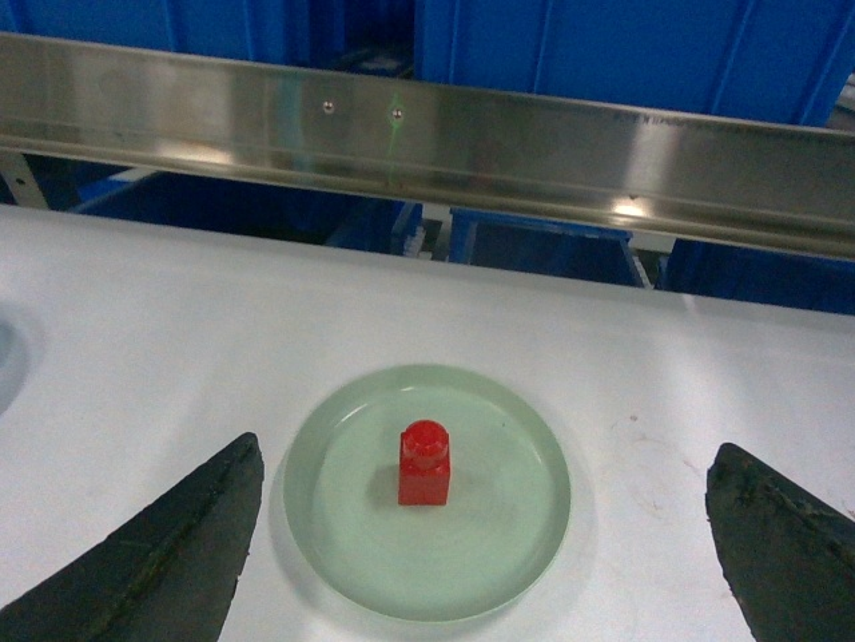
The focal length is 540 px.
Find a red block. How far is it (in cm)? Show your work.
Location: (425, 454)
Endpoints: (400, 462), (449, 462)
Span in the image = 449 - 400 = 49 px
True span ≈ 3.0 cm
Depth = focal length × true span / span in the image = 540 × 3.0 / 49 = 33.1 cm
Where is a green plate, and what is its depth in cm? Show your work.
Location: (456, 561)
Endpoints: (283, 493), (569, 493)
Span in the image = 569 - 283 = 286 px
True span ≈ 17.9 cm
Depth = focal length × true span / span in the image = 540 × 17.9 / 286 = 33.8 cm
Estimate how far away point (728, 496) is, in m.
0.093
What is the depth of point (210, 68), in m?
0.425
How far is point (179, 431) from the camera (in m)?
0.375
